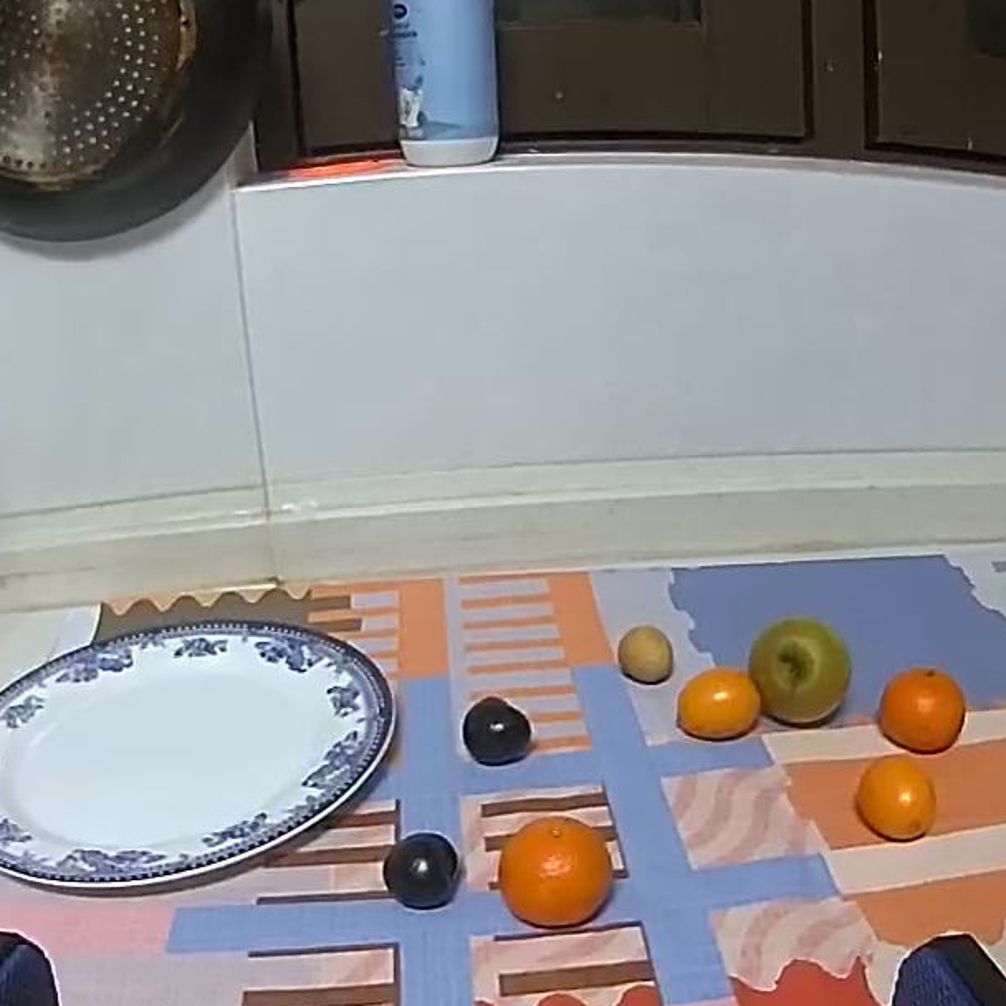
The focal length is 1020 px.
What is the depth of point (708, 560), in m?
0.619
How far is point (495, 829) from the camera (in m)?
0.402
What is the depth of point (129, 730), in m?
0.477
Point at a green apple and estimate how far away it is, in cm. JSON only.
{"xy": [803, 674], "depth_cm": 43.8}
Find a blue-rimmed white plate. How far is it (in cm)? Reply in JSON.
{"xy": [151, 756], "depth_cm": 45.8}
